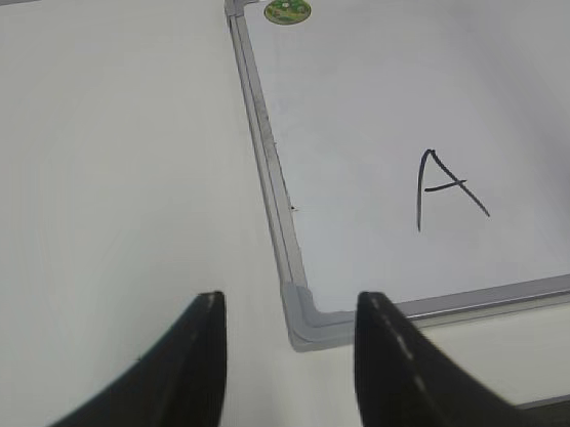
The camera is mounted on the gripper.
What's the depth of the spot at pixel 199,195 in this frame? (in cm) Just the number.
43.7

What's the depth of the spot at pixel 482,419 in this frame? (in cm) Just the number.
7.1

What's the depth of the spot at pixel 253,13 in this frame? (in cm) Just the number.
59.0

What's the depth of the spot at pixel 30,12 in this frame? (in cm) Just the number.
62.0

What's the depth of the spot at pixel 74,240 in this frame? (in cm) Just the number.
41.2

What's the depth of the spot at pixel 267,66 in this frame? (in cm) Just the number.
53.1

